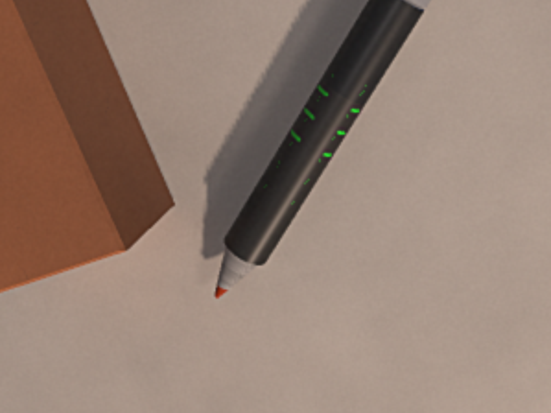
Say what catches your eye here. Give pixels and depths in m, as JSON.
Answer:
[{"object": "marker", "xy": [330, 113], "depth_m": 0.259}]

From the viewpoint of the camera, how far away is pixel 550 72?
257mm

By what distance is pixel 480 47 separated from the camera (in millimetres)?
259

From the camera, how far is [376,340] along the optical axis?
0.966 ft

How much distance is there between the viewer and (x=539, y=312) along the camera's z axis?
0.28 m
